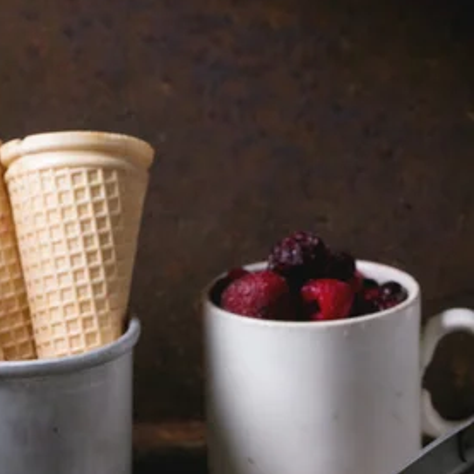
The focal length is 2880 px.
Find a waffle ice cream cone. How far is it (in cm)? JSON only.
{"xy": [77, 231], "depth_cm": 97.9}
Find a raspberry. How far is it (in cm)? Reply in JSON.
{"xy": [259, 296], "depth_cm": 101.4}
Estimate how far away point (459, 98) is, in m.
1.107
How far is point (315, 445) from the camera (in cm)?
101.7
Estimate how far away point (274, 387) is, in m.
1.015
